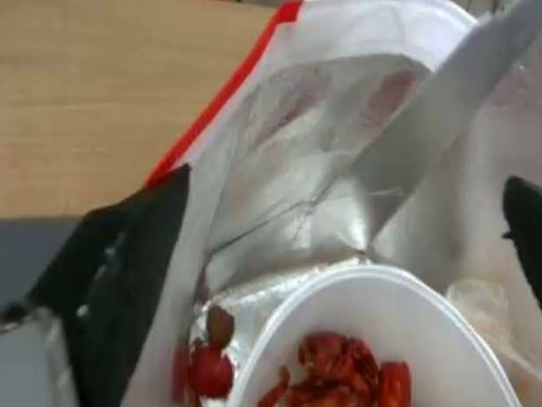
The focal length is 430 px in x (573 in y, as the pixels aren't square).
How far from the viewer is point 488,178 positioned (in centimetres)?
28.3

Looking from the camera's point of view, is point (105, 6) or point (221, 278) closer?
point (221, 278)

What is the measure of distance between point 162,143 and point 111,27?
0.451ft

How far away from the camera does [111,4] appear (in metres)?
0.534

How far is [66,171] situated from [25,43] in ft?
0.436

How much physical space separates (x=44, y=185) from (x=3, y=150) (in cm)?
4.6

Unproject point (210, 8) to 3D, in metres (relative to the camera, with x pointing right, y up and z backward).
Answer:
(-0.081, 0.200, -0.587)

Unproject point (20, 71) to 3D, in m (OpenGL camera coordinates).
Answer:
(-0.255, 0.102, -0.459)

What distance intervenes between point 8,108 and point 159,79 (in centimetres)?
15.0

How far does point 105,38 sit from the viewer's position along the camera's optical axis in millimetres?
509

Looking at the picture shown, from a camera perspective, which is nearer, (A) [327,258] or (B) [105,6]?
(A) [327,258]

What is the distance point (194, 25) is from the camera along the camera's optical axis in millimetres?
562

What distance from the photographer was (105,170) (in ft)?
1.434

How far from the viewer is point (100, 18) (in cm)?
51.9

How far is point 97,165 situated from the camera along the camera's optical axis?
438 mm

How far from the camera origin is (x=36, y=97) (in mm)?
451

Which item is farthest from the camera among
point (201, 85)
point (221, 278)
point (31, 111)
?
point (201, 85)
